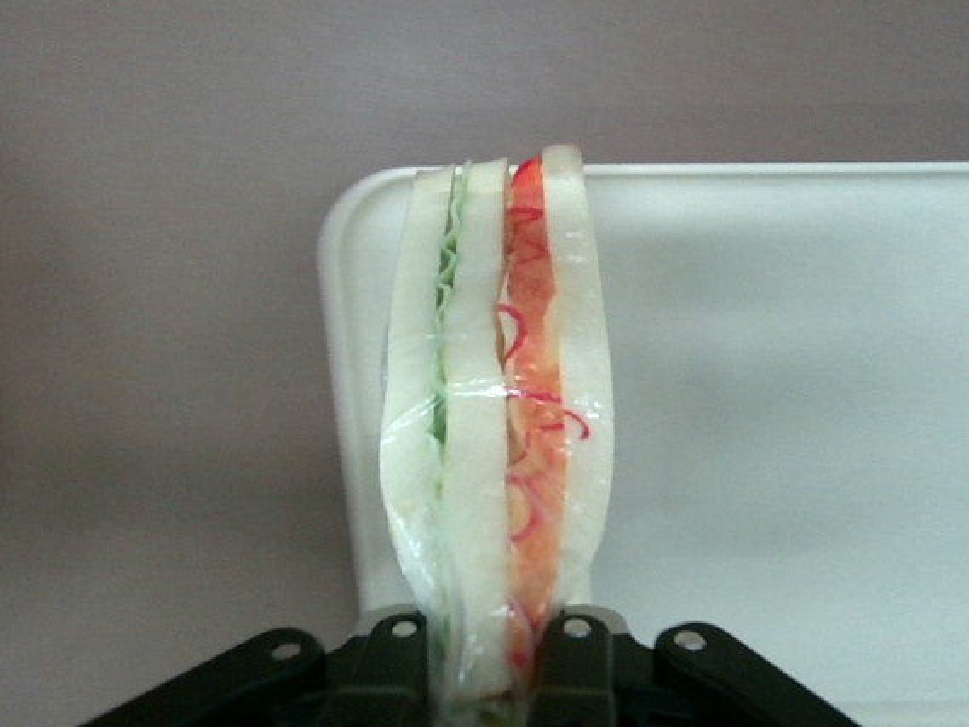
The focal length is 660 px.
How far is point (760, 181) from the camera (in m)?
0.239
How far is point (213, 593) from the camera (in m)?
0.291
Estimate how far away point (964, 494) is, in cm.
27.9
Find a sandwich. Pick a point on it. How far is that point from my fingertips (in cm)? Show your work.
Where the fingertips would meet: at (500, 576), depth ≈ 16.3 cm
Sandwich: at (496, 443), depth ≈ 12.5 cm
Ahead = object depth - fingertip depth = 12.5 - 16.3 = -3.8 cm
Right of the fingertips ≈ 0.2 cm
Down from the fingertips ≈ -3.7 cm
Straight-line distance = sqrt(ahead^2 + right^2 + down^2) = sqrt((-3.8)^2 + 0.2^2 + (-3.7)^2) = 5.3 cm
